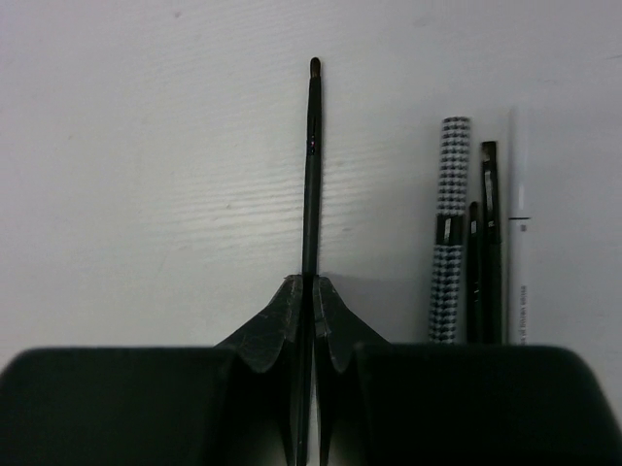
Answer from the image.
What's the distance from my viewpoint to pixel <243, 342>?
83 mm
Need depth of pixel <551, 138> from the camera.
135 mm
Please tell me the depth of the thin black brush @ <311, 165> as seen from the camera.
148 mm
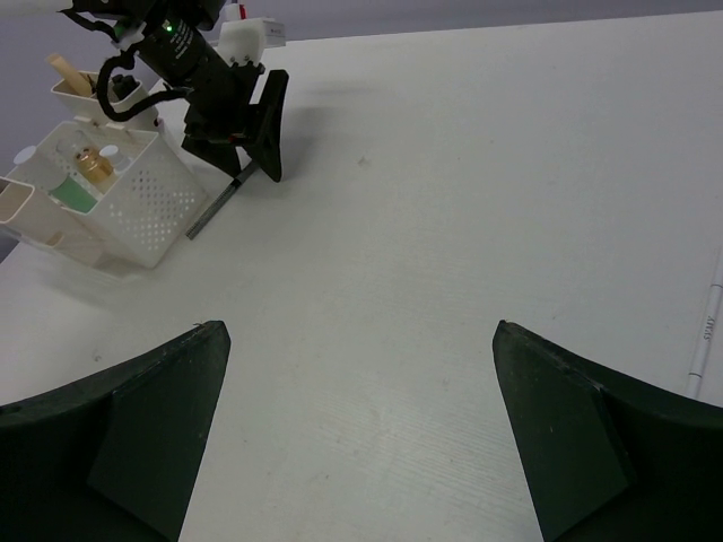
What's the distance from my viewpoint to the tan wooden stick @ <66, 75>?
513 mm
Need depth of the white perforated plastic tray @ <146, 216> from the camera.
487 mm
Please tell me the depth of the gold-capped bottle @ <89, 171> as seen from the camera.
502 mm
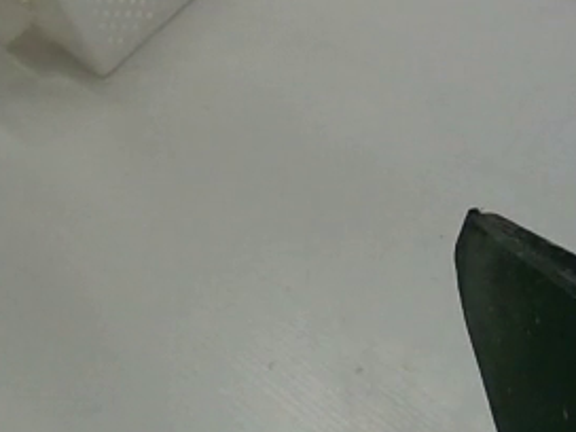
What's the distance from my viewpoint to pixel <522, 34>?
448 mm
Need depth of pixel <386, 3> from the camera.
479 mm
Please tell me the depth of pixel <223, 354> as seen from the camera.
392 mm
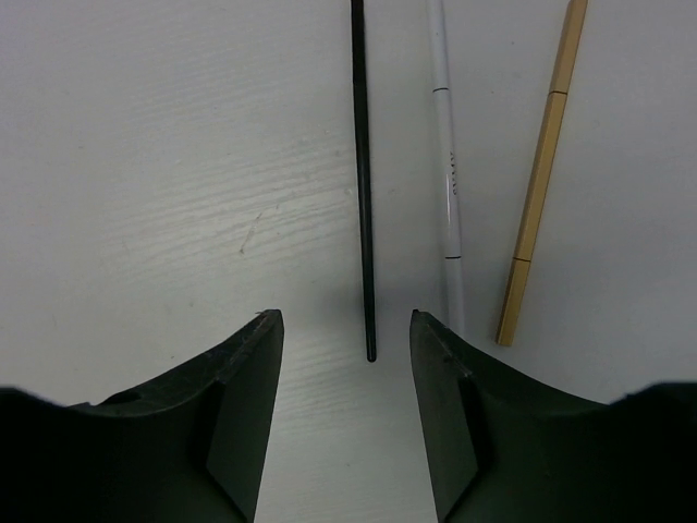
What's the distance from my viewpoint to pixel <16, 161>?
206 mm
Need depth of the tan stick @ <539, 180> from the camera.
187 mm
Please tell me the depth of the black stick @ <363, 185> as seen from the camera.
194 mm
